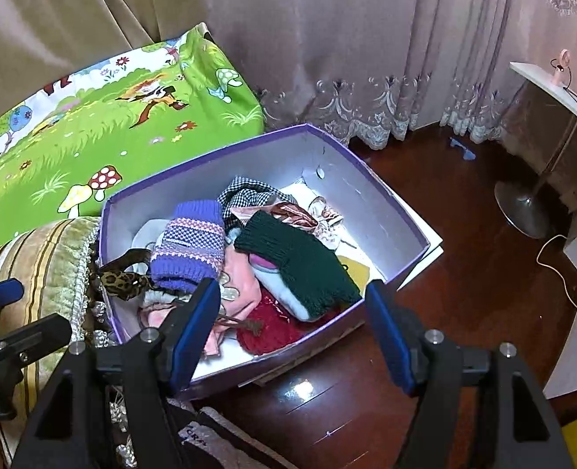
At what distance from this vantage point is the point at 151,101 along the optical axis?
0.448m

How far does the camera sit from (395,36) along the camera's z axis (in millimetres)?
714

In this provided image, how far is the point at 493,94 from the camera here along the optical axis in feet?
3.309

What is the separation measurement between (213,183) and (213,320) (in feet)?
0.934

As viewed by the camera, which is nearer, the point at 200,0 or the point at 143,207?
the point at 143,207

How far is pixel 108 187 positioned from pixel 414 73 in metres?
1.148

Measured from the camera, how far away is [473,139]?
1.296 meters

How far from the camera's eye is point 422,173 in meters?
1.230

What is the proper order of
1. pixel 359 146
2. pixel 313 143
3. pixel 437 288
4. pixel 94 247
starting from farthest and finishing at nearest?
pixel 359 146 → pixel 437 288 → pixel 313 143 → pixel 94 247

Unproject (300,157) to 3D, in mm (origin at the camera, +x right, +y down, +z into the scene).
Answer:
(18, -117, 402)

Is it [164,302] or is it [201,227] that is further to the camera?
[201,227]

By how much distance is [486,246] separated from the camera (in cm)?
97.7

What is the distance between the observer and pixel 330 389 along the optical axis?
67.5cm

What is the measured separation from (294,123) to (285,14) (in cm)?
42.2

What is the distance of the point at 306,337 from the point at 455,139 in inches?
70.30

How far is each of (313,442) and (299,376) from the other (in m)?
0.211

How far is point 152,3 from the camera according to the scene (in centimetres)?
47.2

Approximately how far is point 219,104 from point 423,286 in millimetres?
885

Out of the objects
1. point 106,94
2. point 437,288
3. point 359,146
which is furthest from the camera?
point 359,146

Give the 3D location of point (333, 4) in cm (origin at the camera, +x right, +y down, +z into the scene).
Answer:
(13.4, -68.3, 58.2)

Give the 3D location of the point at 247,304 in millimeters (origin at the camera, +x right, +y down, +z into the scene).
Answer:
(-43, 73, 272)

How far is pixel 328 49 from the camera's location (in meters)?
0.727

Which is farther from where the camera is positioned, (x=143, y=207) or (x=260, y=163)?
(x=260, y=163)
